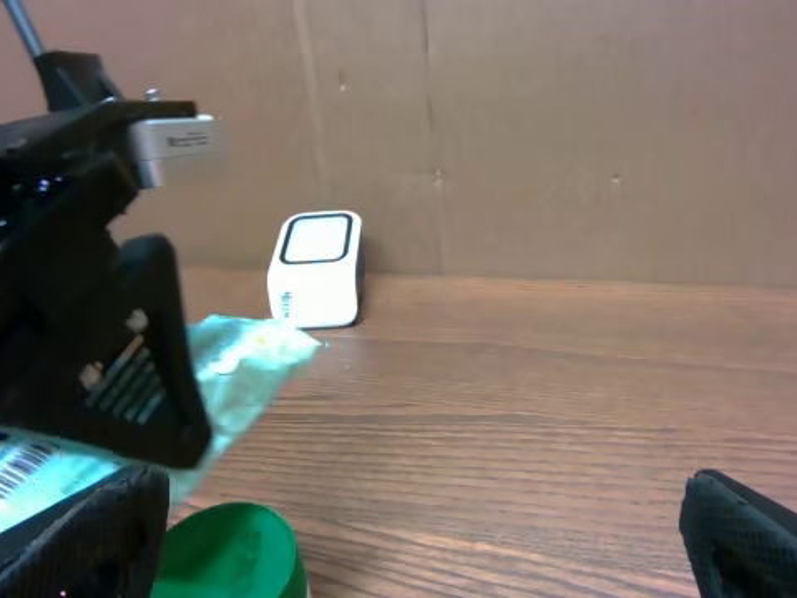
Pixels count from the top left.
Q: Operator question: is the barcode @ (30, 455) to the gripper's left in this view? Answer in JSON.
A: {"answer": true}
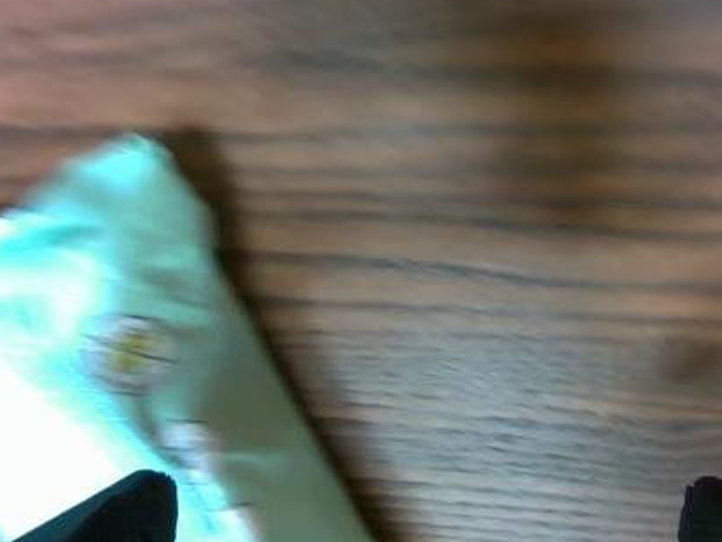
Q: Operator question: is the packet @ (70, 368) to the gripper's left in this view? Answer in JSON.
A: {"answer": true}
